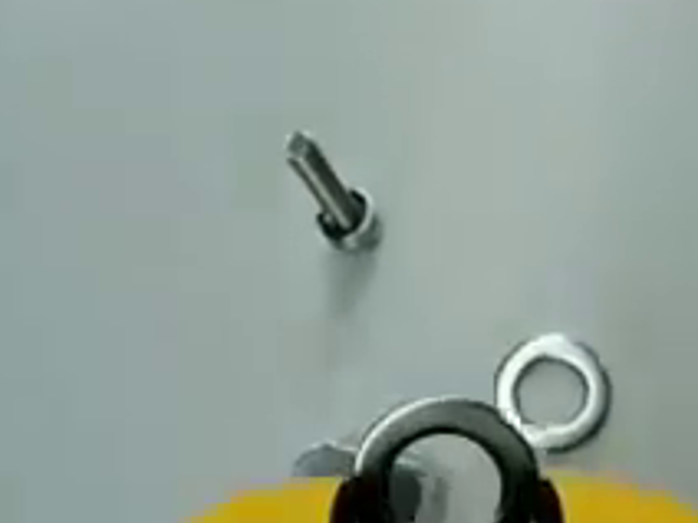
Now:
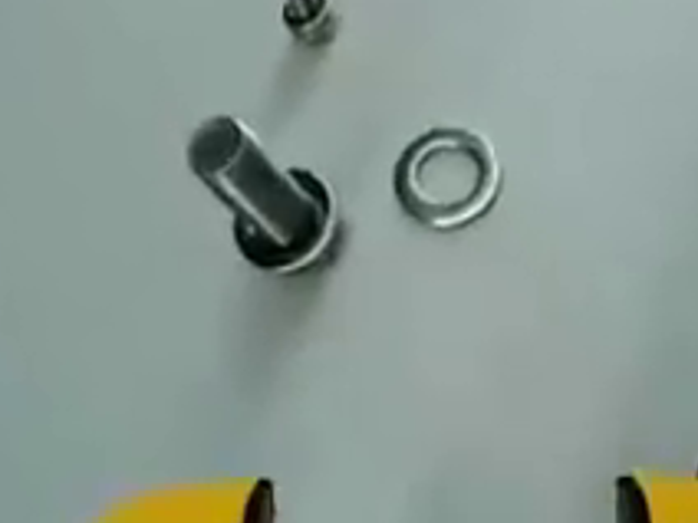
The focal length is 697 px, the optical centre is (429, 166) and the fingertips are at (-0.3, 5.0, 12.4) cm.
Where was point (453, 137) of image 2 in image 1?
[546, 348]
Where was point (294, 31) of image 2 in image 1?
[334, 241]
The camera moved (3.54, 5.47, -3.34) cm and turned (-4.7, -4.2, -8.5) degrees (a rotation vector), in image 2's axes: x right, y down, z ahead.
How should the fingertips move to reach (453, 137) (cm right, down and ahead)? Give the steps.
In image 1: (546, 348)
Lens distortion: small
Corrected for the turn = (546, 348) rotated by (4.7, 4.2, 8.5) degrees = (572, 309)
Disparity in y = 309 - 137 = 172 px
Pixels from centre = 309 - 166 = 143 px
Depth = (focal length × move down - pixels from centre × move ahead) / disparity = (697 × 5.47 - 143 × (-3.34)) / 172 = (3812.59 - (-477.62)) / 172 = 4290.21 / 172 = 24.9 cm
Right of the camera = (x - centre x) × depth / focal length = (453 - 429) × 24.9 / 697 = 0.9 cm
Down from the camera = (y - centre y) × depth / focal length = (137 - 166) × 24.9 / 697 = -1.0 cm
From the fingertips = (right, down, depth) - fingertips = (0.9, -1.0, 24.9) - (-0.3, 5.0, 12.4) = (1.2, -6.0, 12.5) cm
Between the fingers? no
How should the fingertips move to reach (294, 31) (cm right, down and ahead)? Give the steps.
In image 1: (334, 241)
Lens distortion: small
Corrected for the turn = (334, 241) rotated by (4.7, 4.2, 8.5) degrees = (380, 172)
Disparity in y = 172 - 31 = 141 px
Pixels from centre = 172 - 166 = 6 px
Depth = (focal length × move down - pixels from centre × move ahead) / disparity = (697 × 5.47 - 6 × (-3.34)) / 141 = (3812.59 - (-20.04)) / 141 = 3832.63 / 141 = 27.2 cm
Right of the camera ≈ -5.4 cm
Down from the camera ≈ -5.4 cm
From the fingertips = (right, down, depth) - fingertips = (-5.4, -5.4, 27.2) - (-0.3, 5.0, 12.4) = (-5.1, -10.4, 14.8) cm
Between the fingers? no
